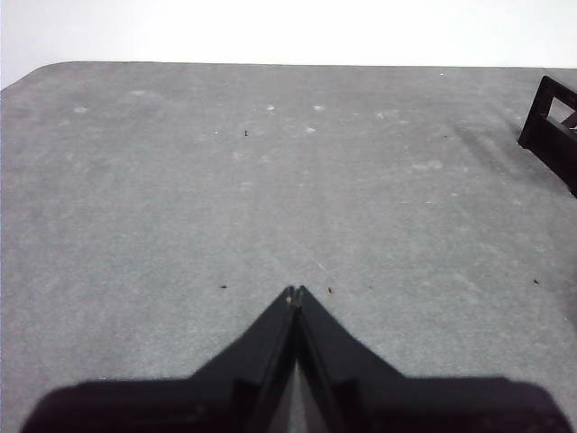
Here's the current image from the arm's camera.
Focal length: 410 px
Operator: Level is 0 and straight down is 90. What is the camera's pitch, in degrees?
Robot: 36
